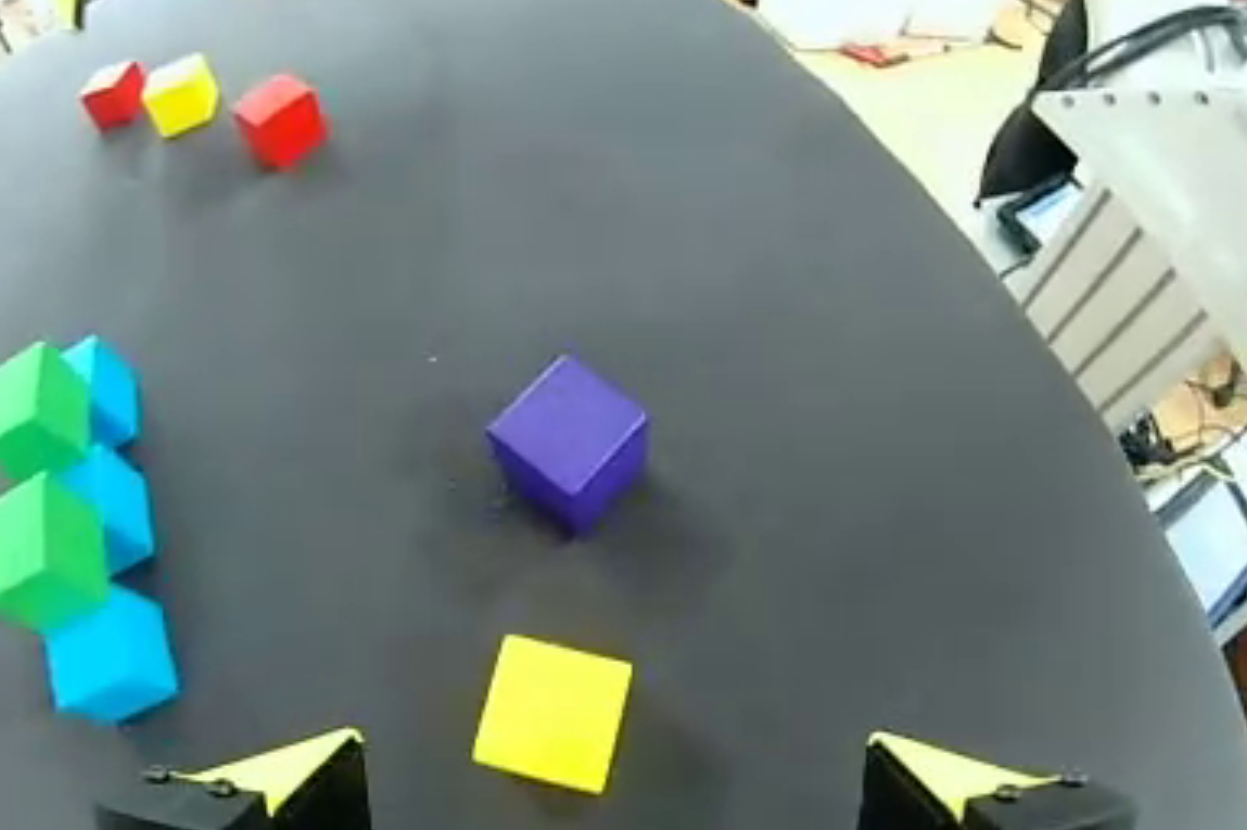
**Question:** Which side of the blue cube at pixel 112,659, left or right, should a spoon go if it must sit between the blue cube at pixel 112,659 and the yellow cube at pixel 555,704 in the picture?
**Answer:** Right.

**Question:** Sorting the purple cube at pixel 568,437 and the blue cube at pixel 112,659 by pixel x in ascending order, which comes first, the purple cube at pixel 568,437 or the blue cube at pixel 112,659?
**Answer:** The blue cube.

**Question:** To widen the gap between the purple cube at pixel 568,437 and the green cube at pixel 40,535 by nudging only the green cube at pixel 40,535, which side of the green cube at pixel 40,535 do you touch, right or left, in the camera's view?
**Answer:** Right.

